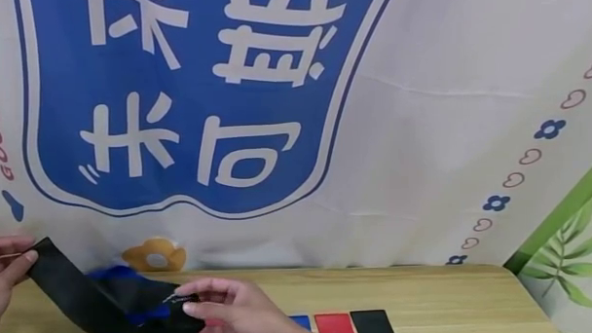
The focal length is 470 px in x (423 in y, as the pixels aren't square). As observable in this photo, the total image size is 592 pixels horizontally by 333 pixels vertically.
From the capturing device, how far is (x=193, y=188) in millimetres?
625

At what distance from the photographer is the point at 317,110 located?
589mm

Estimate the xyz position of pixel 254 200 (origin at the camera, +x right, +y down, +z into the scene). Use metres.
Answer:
(-0.059, 0.054, 0.660)

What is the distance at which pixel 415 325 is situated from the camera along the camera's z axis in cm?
70.0

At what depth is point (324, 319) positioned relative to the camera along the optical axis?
0.682m

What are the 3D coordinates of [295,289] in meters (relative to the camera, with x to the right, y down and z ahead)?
(-0.001, 0.214, 0.732)

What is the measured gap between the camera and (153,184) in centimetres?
59.6

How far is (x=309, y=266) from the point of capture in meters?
0.789

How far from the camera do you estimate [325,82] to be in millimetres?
563

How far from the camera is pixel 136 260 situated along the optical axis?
0.691 meters

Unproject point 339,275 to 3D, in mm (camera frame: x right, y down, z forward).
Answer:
(68, 197, 772)

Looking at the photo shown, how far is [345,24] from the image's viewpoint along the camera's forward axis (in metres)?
0.514
